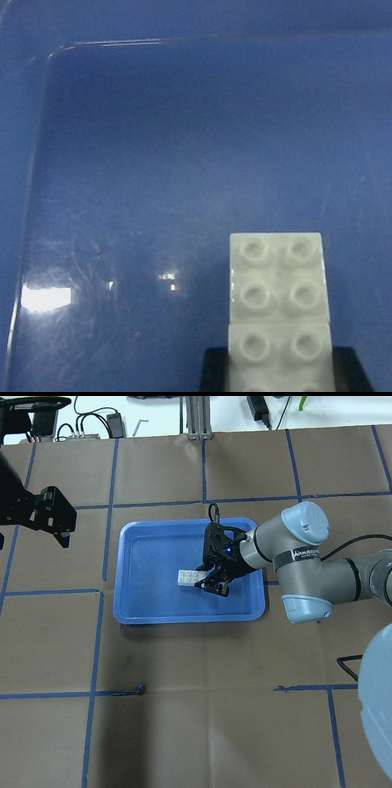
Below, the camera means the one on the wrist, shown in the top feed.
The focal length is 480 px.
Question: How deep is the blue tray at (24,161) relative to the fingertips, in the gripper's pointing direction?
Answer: ~5.2cm

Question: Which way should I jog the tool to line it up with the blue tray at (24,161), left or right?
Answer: left

